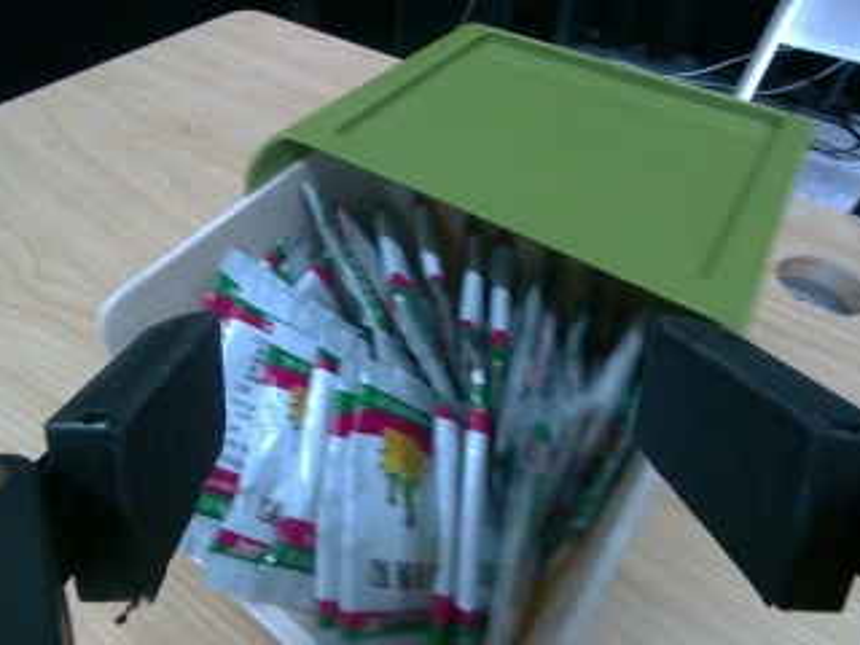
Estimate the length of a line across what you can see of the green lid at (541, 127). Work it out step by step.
Actual size ≈ 13.7 cm
Edges: (395, 66), (776, 227)
Size in pixels = √((776 - 395)² + (227 - 66)²) = 414 px
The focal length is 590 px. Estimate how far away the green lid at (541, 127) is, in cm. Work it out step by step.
Depth = focal length · actual size / size in pixels = 590 · 13.7 / 414 = 19.5 cm
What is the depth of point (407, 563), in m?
0.157
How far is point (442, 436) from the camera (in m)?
0.157
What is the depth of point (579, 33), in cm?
208.2
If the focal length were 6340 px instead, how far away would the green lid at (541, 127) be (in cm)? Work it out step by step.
Depth = focal length · actual size / size in pixels = 6340 · 13.7 / 414 = 209.8 cm
